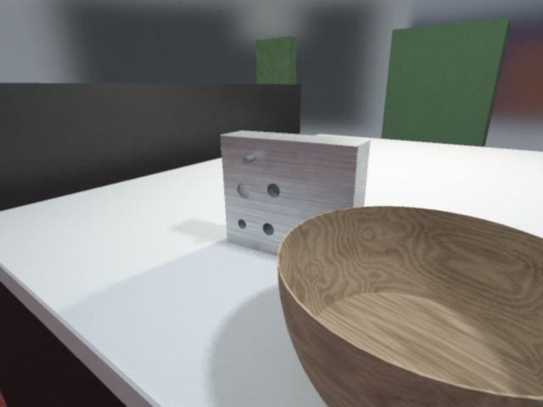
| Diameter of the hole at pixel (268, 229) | 1.4 cm |
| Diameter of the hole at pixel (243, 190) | 1.7 cm |
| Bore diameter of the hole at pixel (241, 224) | 1.1 cm |
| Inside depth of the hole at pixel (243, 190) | 0.3 cm |
